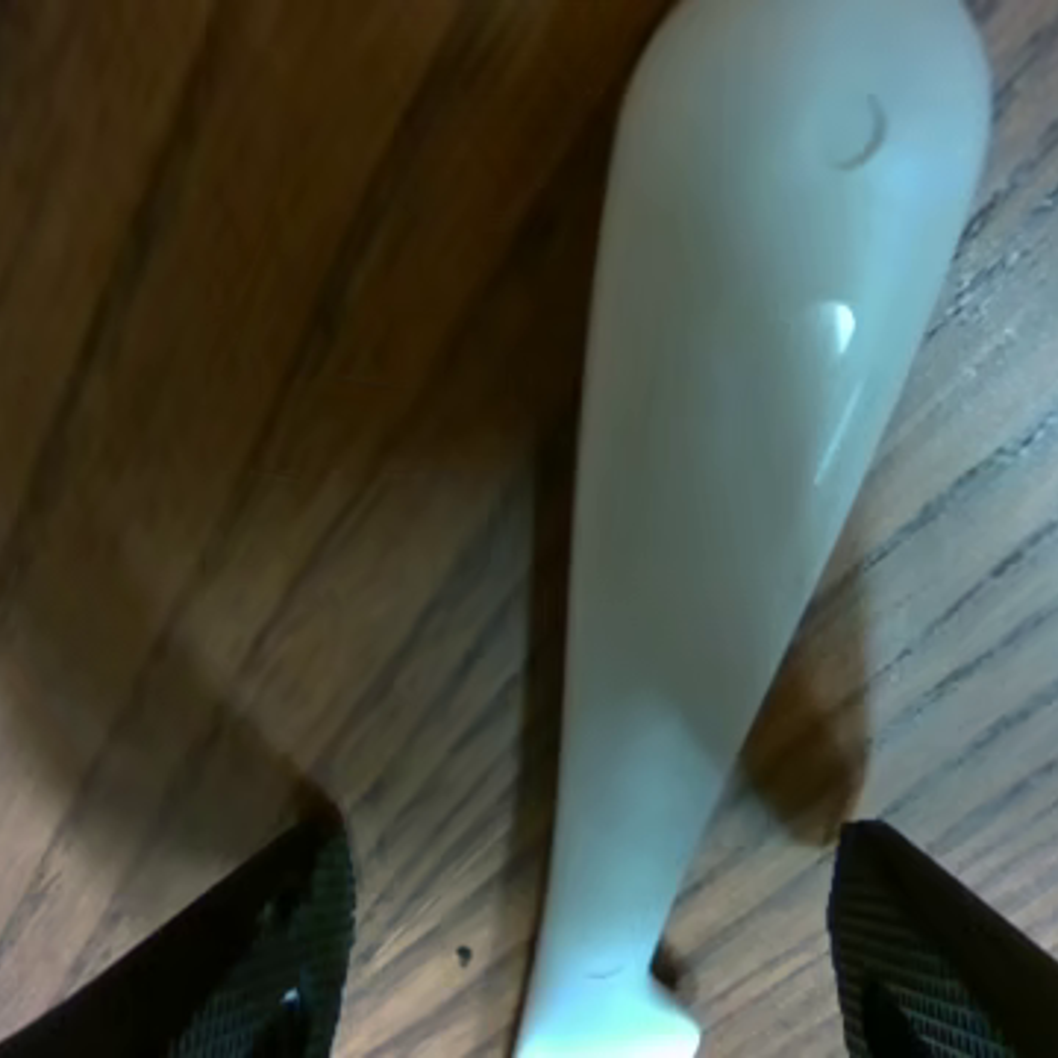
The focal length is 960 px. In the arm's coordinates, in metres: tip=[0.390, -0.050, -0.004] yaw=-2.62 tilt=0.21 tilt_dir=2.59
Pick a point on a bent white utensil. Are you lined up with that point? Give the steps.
Bent white utensil: pixel (800, 142)
Going straight down, the gripper lands at: (570, 865)
Gap right in the picture ≈ 0.013 m
Gap up in the picture ≈ 0.070 m
Picture right, in the arm's axes = (cos(yaw), sin(yaw)) = (cos(-2.62), sin(-2.62)) = (-0.867, -0.498)
Picture up, in the arm's axes = (-sin(yaw), cos(yaw)) = (0.498, -0.867)
Move = gap right * picture right + gap up * picture up = 0.013 * (-0.867, -0.498) + 0.070 * (0.498, -0.867) = (0.024, -0.067) m
Target = tip + move = (0.390, -0.050) + (0.024, -0.067) = (0.414, -0.117) m
Distance to move = sqrt(0.024^2 + (-0.067)^2) = 0.071 m
Lined up (within 0.02 m)? 0.071 >= 0.02, so no
